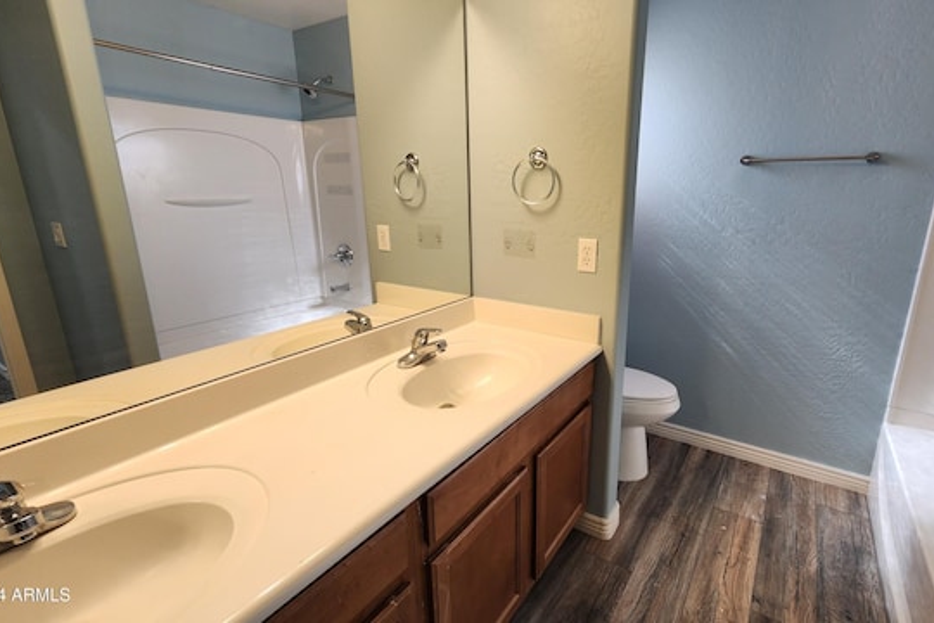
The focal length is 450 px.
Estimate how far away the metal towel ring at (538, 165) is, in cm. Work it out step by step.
Endpoints: (535, 146), (535, 209)
Actual span ≈ 22.3 cm
Span in pixels = 209 - 146 = 63 px
Depth = focal length · actual span / span in pixels = 450 · 22.3 / 63 = 159.3 cm
